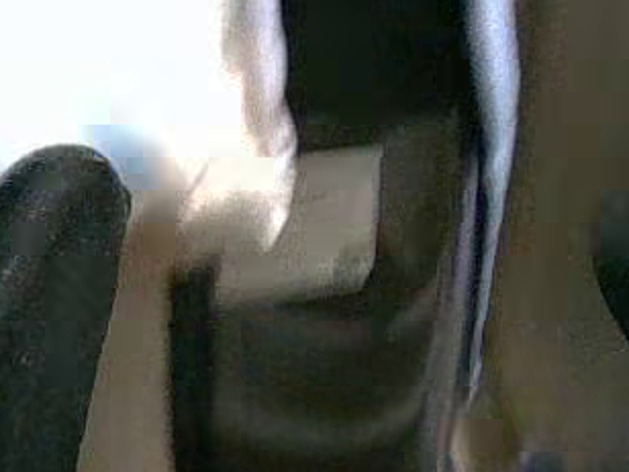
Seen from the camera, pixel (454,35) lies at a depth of 26.2cm.
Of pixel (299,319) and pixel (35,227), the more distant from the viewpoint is pixel (299,319).
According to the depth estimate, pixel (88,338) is 9.0cm from the camera.
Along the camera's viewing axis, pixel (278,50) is 23.8cm out.
